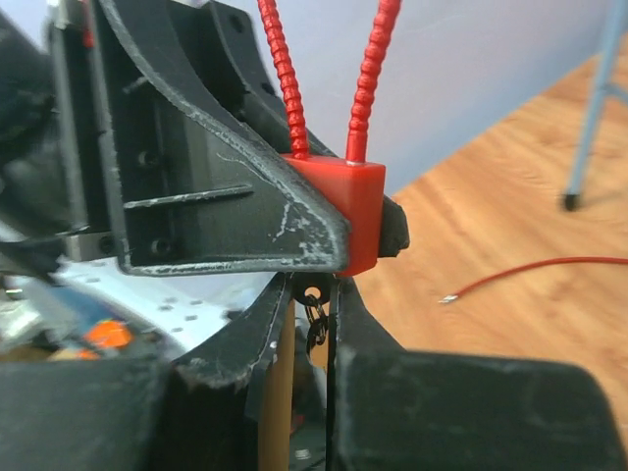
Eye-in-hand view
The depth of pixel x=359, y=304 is 11cm.
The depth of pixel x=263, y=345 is 8cm.
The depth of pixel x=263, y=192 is 12cm.
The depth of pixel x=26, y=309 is 123cm.
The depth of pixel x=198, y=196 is 13cm.
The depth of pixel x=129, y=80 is 14cm.
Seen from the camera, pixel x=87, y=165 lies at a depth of 14cm.
